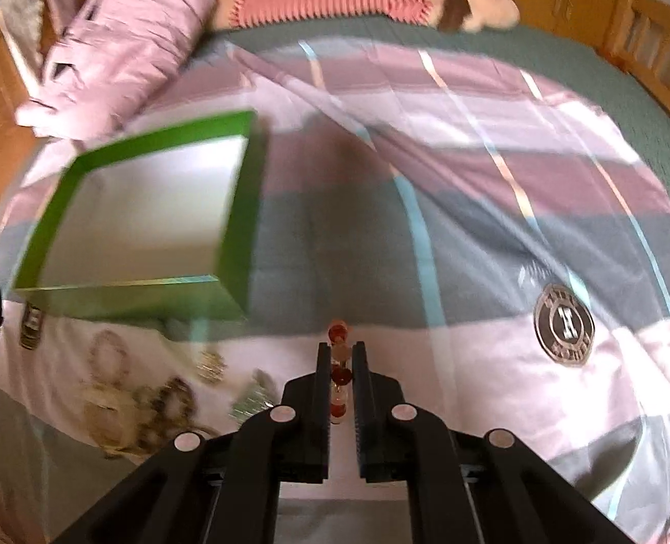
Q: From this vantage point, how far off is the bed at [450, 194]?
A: Roughly 29 centimetres.
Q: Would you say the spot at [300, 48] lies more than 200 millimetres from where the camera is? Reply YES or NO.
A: YES
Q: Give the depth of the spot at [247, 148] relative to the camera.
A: Depth: 28 centimetres.
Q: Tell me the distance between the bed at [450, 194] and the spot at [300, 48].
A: About 48 centimetres.
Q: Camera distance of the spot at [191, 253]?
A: That's 29 centimetres.
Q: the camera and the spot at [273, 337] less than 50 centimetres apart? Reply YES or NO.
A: YES
